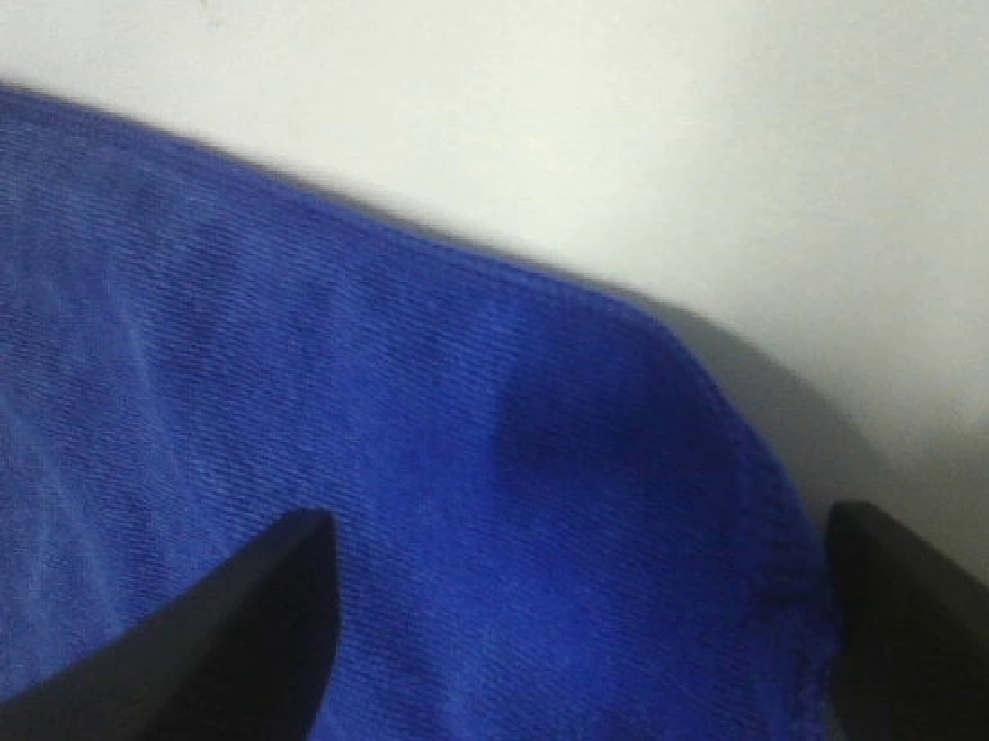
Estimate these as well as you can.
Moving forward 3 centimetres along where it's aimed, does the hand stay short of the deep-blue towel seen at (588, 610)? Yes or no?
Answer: no
